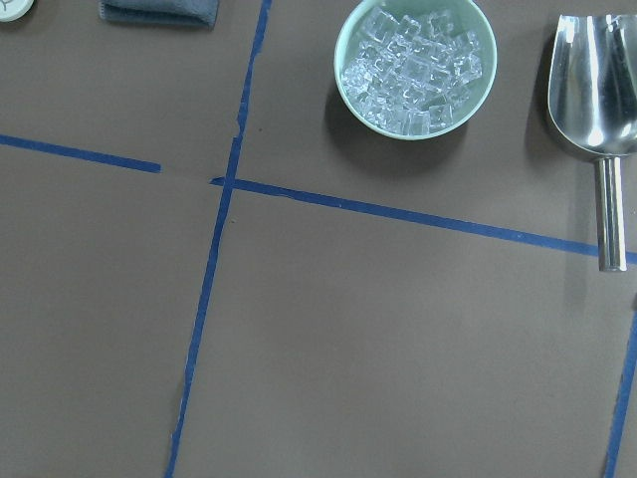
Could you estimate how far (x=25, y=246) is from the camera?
475 millimetres

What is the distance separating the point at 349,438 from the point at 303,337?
4.15 inches

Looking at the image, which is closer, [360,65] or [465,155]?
[360,65]

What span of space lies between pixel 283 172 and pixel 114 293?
0.209m

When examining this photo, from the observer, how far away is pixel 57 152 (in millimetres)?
474

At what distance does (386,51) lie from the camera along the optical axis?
408 mm

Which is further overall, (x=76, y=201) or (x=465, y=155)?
(x=76, y=201)

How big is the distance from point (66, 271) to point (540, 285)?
1.530 feet

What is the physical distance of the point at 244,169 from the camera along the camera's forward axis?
0.455m

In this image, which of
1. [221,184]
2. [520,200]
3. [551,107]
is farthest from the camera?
[221,184]

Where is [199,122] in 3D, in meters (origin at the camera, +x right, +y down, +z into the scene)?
(-0.120, -0.115, 0.461)

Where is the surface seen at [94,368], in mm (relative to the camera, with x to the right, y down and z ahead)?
(-228, 133, 465)

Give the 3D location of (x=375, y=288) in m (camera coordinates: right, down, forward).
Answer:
(0.054, 0.049, 0.440)

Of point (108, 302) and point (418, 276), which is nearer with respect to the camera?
point (418, 276)

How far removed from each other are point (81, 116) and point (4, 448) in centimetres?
35.2

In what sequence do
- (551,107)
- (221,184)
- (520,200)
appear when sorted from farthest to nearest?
(221,184)
(520,200)
(551,107)

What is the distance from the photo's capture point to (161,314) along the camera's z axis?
45.9 centimetres

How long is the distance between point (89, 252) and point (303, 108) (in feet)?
0.857

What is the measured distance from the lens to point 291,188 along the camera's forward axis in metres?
0.450

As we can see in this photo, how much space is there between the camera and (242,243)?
453 millimetres

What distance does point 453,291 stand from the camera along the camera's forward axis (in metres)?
0.433

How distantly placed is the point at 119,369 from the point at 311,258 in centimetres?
22.3

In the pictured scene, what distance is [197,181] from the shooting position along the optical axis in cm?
45.9
